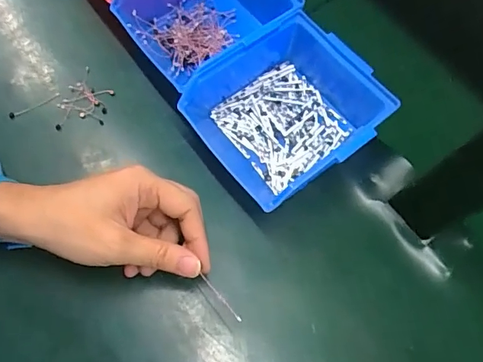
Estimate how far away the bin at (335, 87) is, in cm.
38.2
